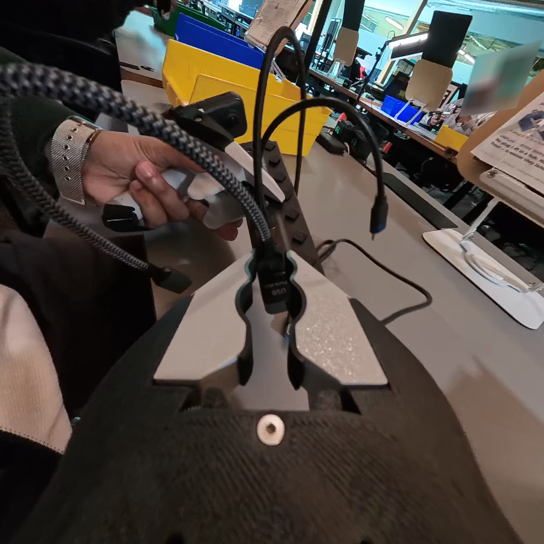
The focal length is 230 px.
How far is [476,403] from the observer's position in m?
0.23

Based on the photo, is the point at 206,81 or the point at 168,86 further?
the point at 168,86

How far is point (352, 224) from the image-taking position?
0.40 m

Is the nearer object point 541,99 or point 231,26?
point 541,99

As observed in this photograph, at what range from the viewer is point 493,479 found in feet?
0.61

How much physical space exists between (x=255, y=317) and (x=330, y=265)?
0.453ft

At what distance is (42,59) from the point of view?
0.65 meters

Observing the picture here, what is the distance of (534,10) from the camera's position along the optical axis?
4244mm

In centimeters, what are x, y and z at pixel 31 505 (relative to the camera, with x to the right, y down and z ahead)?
(-13.6, 13.2, 12.9)

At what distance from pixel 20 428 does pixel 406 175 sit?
118.87 inches

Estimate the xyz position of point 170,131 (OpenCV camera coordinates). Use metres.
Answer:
(-0.033, -0.045, 0.074)

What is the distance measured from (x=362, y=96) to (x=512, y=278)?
2400 millimetres

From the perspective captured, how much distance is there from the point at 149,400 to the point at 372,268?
32.7 centimetres

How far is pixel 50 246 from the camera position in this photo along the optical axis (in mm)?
290

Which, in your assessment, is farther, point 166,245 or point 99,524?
point 166,245

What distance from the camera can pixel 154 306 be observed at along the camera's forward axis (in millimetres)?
193

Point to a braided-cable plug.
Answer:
(272,289)

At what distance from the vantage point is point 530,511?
0.18 metres
